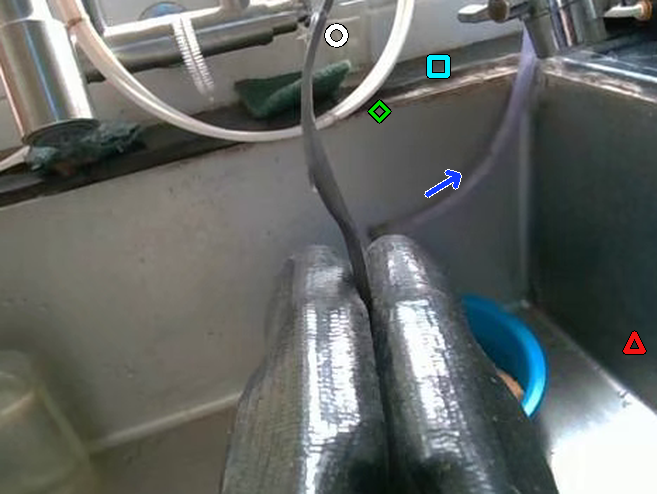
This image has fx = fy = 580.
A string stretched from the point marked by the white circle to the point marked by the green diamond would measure 6.3 cm.
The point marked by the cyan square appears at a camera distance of 42.2 cm.
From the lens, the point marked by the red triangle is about 37.7 cm away.
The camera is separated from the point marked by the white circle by 39.6 cm.
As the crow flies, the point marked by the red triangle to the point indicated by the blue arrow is 16.8 cm.
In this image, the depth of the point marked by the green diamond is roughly 39.4 cm.
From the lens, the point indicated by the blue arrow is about 43.0 cm away.
